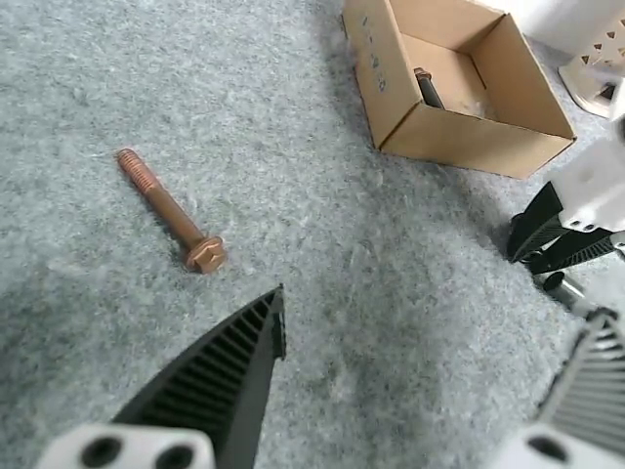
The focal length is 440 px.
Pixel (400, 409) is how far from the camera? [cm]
21.7
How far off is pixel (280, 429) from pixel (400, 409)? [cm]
6.3
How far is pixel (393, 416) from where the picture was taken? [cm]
21.3
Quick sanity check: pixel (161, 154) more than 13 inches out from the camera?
Nope
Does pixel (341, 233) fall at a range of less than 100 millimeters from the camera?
Nope
